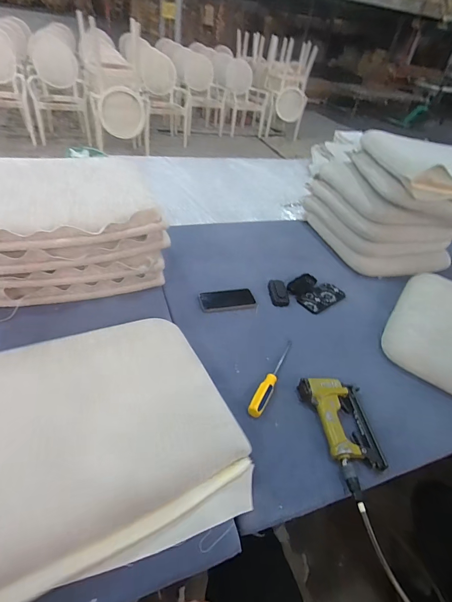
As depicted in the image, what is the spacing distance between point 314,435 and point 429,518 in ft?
2.257

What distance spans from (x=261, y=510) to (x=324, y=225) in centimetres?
113.8

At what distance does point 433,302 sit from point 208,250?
0.720 metres

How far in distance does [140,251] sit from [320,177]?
897mm

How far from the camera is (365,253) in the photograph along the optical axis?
126.1 cm

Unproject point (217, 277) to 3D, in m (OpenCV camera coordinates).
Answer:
(-0.026, -0.076, 1.030)

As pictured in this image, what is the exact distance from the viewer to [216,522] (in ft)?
1.721

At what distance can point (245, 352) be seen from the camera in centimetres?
82.3

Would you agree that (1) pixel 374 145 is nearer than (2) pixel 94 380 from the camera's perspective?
No

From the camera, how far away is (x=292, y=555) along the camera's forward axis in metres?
1.154

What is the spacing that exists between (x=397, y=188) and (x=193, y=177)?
143.8 cm

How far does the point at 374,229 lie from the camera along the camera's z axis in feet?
3.937

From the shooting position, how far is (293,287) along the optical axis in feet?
3.411

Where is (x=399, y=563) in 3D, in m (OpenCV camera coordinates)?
(0.637, 0.966, 1.194)

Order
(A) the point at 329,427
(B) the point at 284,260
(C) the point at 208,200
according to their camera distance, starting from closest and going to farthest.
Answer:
(A) the point at 329,427 → (B) the point at 284,260 → (C) the point at 208,200

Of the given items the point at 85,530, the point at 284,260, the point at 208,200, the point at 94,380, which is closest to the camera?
the point at 85,530

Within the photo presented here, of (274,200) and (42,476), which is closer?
(42,476)

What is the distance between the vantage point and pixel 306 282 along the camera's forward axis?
1.076 metres

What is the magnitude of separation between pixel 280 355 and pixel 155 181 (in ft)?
5.299

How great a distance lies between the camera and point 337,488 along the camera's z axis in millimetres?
604

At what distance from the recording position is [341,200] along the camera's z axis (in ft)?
4.244

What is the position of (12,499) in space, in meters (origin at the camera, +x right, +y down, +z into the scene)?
(-0.291, 0.271, 0.442)

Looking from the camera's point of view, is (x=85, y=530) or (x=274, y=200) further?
(x=274, y=200)
